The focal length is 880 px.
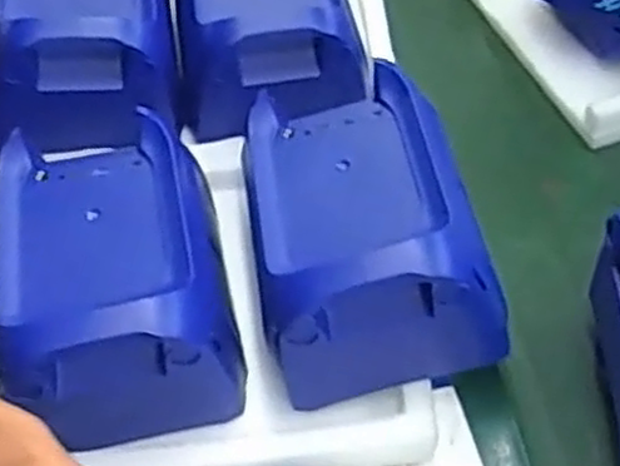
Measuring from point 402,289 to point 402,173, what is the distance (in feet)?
0.347

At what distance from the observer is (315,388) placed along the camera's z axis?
24.53 inches

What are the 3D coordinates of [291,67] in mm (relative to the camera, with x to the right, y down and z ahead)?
(-17, -146, 768)

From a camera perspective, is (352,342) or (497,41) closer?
(352,342)

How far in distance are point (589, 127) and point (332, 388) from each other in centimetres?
38.1

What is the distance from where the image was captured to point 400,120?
0.653 m

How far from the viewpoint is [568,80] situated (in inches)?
33.84

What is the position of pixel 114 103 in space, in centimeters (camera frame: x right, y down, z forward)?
(-16.6, -11.1, 75.0)

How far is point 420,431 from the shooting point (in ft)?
2.015

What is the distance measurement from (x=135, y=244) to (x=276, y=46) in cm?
24.0

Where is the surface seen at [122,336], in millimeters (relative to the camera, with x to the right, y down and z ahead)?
(-116, 63, 551)

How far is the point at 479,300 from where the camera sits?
0.573m

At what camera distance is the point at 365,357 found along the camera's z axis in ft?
1.979

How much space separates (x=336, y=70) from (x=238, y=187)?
0.440ft

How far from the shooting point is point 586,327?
0.719 meters

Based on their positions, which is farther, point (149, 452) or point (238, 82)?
point (238, 82)

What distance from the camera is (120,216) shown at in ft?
2.114

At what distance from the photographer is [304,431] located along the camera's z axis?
0.614 metres

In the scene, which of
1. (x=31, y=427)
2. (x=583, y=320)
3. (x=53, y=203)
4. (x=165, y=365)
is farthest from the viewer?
(x=583, y=320)

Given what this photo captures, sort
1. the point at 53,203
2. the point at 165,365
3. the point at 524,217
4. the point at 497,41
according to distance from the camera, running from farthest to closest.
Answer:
1. the point at 497,41
2. the point at 524,217
3. the point at 53,203
4. the point at 165,365

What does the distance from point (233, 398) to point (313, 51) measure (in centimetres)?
30.8

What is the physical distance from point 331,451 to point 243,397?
0.078 metres

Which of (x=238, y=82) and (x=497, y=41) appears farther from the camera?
(x=497, y=41)
